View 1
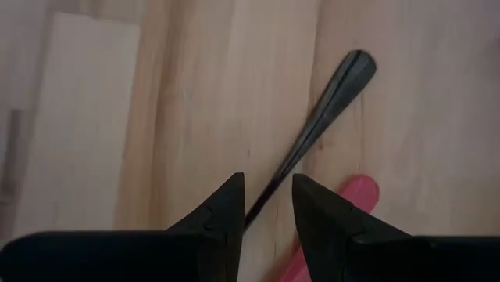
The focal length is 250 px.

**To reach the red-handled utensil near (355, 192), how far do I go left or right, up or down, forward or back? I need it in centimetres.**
The fingertips need to go 4.7 cm to the right, 1.7 cm down and 2.5 cm forward.

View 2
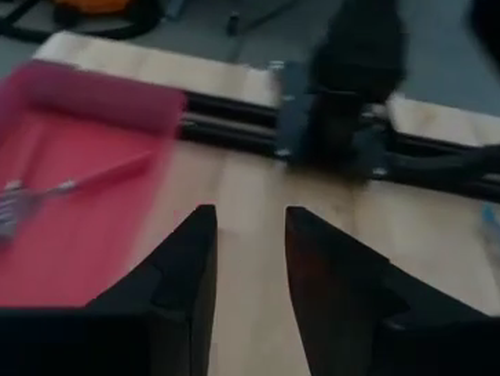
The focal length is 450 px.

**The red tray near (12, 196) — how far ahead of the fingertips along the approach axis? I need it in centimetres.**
About 27.3 cm along the axis.

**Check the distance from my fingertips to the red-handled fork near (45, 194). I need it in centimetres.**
Around 35.8 cm to the red-handled fork near (45, 194).

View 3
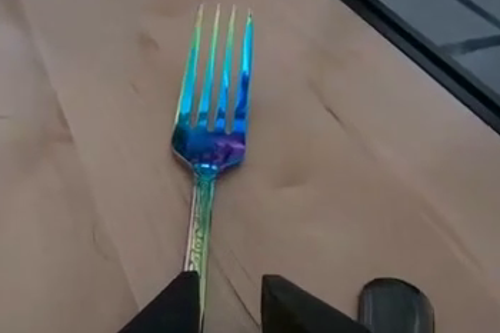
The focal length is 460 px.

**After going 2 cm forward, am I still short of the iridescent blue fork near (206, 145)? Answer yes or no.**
yes

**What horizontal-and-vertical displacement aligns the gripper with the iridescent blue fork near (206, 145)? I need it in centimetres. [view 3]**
0.7 cm to the left and 2.9 cm up, then it's aligned.

